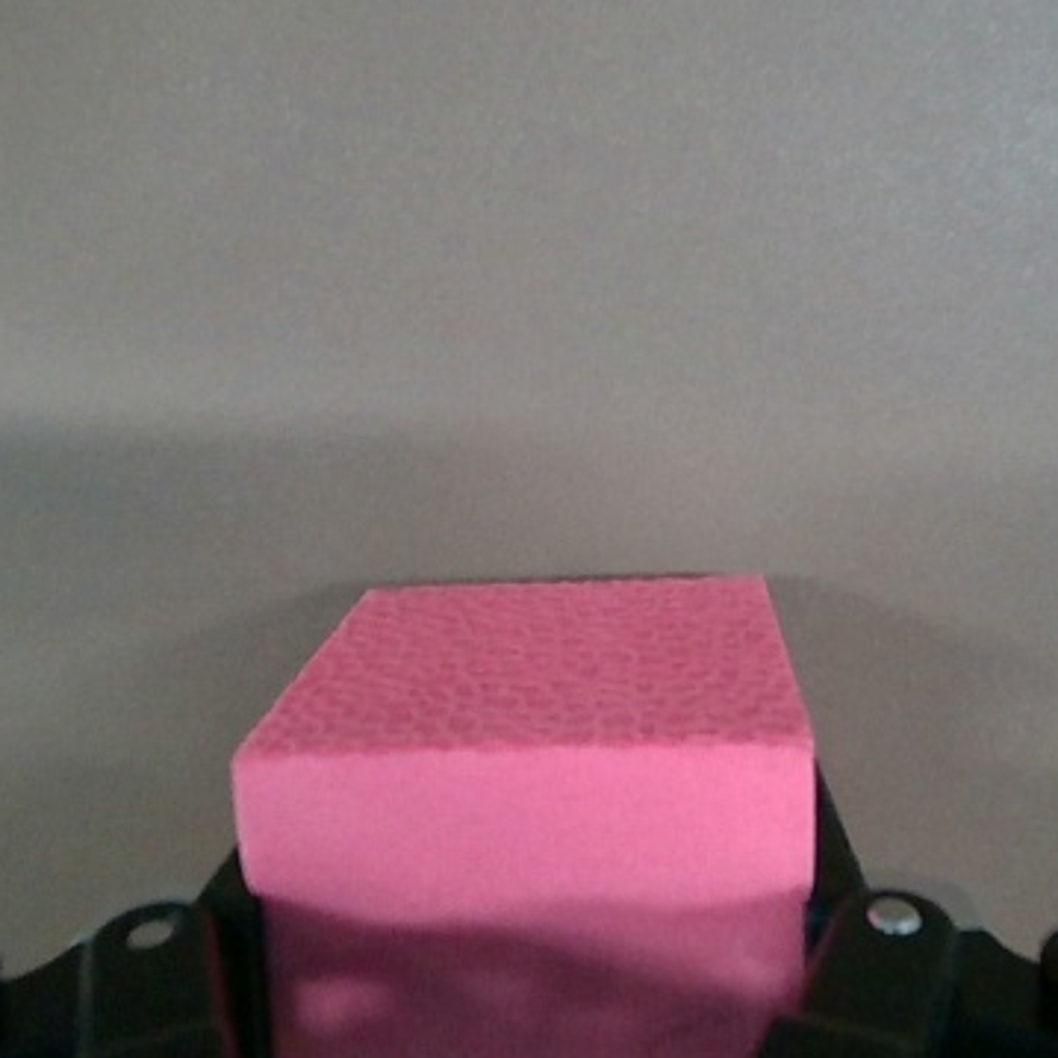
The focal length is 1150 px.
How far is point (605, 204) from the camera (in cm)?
18.4
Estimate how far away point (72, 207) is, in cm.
18.9
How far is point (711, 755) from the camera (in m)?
0.114
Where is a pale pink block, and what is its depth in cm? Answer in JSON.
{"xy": [523, 800], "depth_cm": 11.4}
